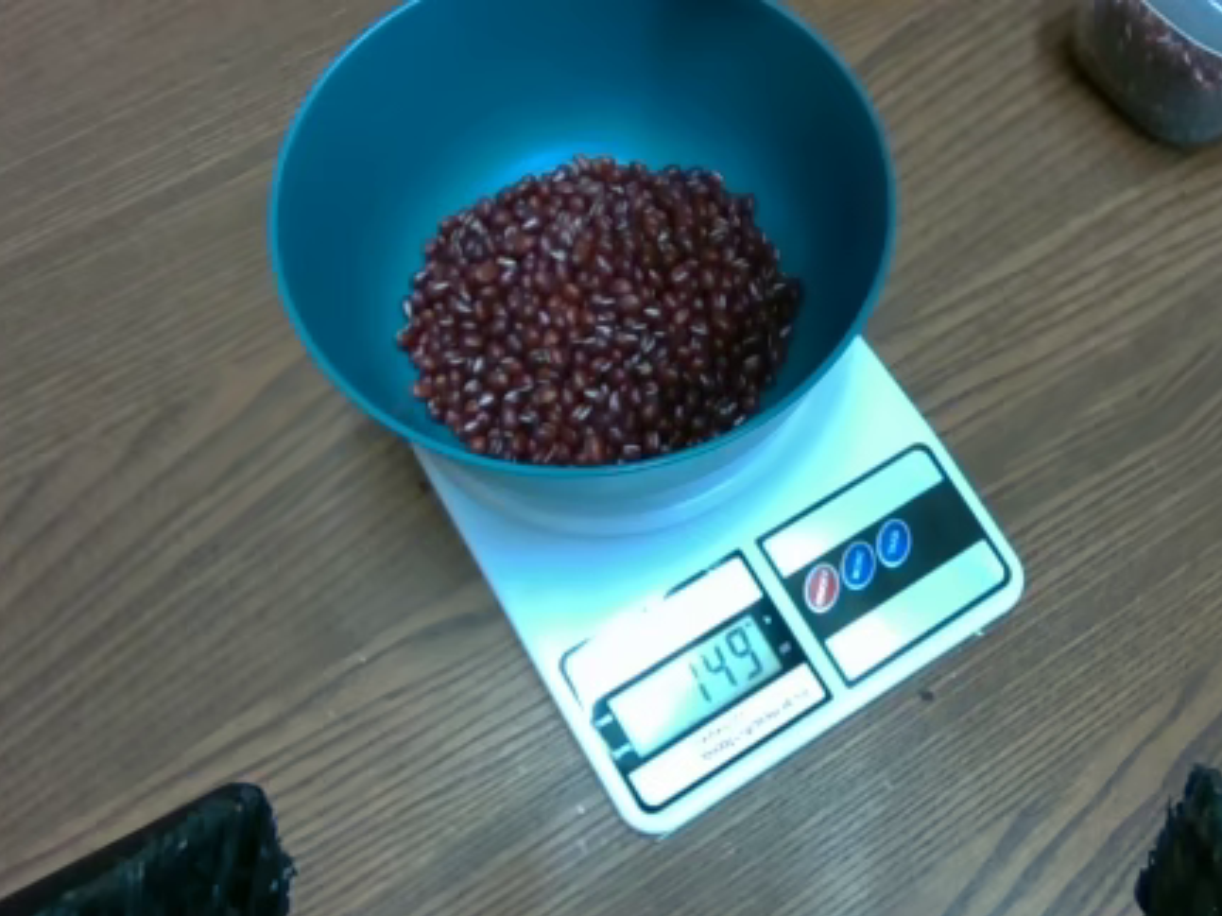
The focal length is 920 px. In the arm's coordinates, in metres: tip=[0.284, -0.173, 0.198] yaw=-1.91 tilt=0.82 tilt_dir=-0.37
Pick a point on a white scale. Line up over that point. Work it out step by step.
White scale: at (721, 619)
Going straight down, the gripper lands at: (710, 858)
Error right in the image ≈ 0.002 m
Error up in the image ≈ 0.072 m
Image right, in the arm's axes = (cos(yaw), sin(yaw)) = (cos(-1.91), sin(-1.91)) = (-0.333, -0.943)
Image up, in the arm's axes = (-sin(yaw), cos(yaw)) = (0.943, -0.333)
Move = error right × image right + error up × image up = 0.002 × (-0.333, -0.943) + 0.072 × (0.943, -0.333) = (0.067, -0.026) m
Target = tip + move = (0.284, -0.173) + (0.067, -0.026) = (0.351, -0.199) m
Distance to move = √(0.067² + (-0.026)²) = 0.072 m
Already lined up (within 0.02 m)? 0.072 ≥ 0.02, so no
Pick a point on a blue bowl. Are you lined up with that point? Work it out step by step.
Blue bowl: at (483, 86)
Going straight down, the gripper lands at: (710, 858)
Error right in the image ≈ -0.079 m
Error up in the image ≈ 0.229 m
Image right, in the arm's axes = (cos(yaw), sin(yaw)) = (cos(-1.91), sin(-1.91)) = (-0.333, -0.943)
Image up, in the arm's axes = (-sin(yaw), cos(yaw)) = (0.943, -0.333)
Move = error right × image right + error up × image up = -0.079 × (-0.333, -0.943) + 0.229 × (0.943, -0.333) = (0.242, -0.002) m
Target = tip + move = (0.284, -0.173) + (0.242, -0.002) = (0.526, -0.175) m
Distance to move = √(0.242² + (-0.002)²) = 0.242 m
Lined up (within 0.02 m)? 0.242 ≥ 0.02, so no
